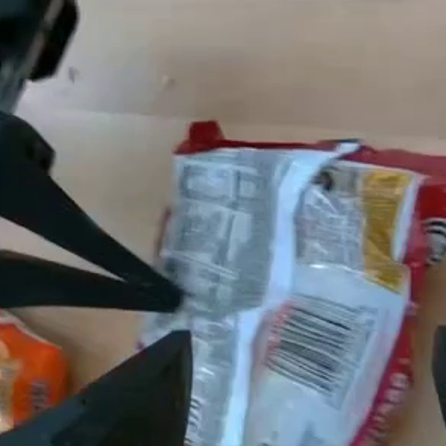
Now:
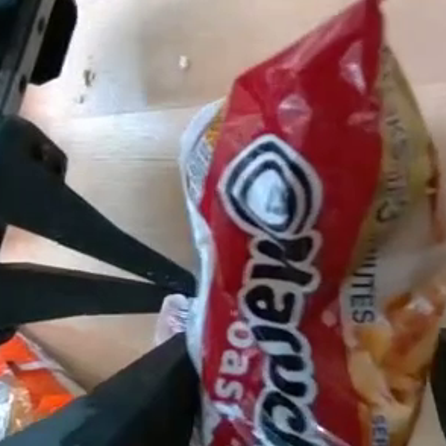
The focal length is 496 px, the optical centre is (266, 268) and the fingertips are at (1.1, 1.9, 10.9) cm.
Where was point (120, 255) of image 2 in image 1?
[99, 254]
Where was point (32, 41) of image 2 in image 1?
[35, 43]
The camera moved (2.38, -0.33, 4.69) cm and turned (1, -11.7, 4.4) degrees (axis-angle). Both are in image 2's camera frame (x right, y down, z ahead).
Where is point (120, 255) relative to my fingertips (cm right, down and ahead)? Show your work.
Match in image 1: (99, 254)
Lens distortion: small
With the camera's turn undone = (99, 254) rotated by (-1, 11.7, -4.4) degrees = (206, 272)
Shift in x = 206 − 120 = 86 px
Pixels from centre = 206 − 266 = -60 px
Depth = (focal length × move right − pixels from centre × move ahead) / shift = (496 × 2.38 − (-60) × 4.69) / 86 = (1180.48 − (-281.4)) / 86 = 1461.88 / 86 = 17.0 cm
Right of the camera = (x − centre x) × depth / focal length = (120 − 266) × 17.0 / 496 = -5.0 cm
Down from the camera = (y − centre y) × depth / focal length = (255 − 268) × 17.0 / 496 = -0.4 cm
Offset = (right, down, depth) − fingertips = (-5.0, -0.4, 17.0) − (1.1, 1.9, 10.9) = (-6.1, -2.3, 6.1) cm
Between the fingers? no
